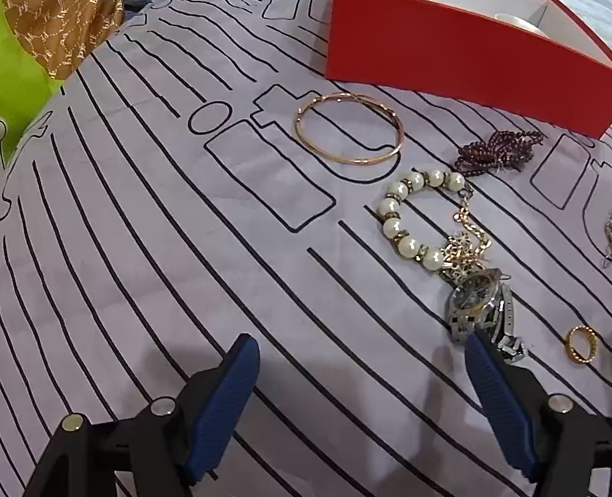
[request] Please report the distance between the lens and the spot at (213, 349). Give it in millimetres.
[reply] 131 mm.
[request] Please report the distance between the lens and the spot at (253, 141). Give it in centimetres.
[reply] 17.9 cm.
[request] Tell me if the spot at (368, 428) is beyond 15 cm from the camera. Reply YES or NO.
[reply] NO.
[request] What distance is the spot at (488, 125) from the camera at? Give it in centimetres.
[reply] 19.3 cm.
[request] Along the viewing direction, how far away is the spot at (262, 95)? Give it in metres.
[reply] 0.199 m.
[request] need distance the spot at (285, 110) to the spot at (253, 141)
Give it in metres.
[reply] 0.031 m.
